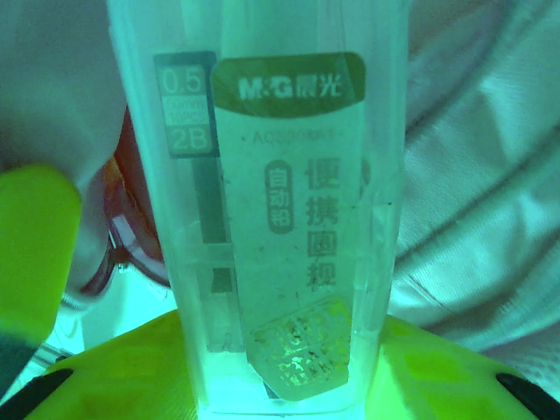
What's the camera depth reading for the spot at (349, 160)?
6.5 centimeters

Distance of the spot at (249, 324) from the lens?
7.3 centimeters

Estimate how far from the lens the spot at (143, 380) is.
6.2 centimeters

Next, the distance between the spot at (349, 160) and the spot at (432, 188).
8.2 centimeters

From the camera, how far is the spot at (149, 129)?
6.5 centimeters

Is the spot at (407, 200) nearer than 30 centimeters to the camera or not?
yes

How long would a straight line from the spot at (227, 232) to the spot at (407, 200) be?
9.2 centimeters

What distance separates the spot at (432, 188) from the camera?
13.2 centimeters

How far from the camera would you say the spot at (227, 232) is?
7.0 centimeters

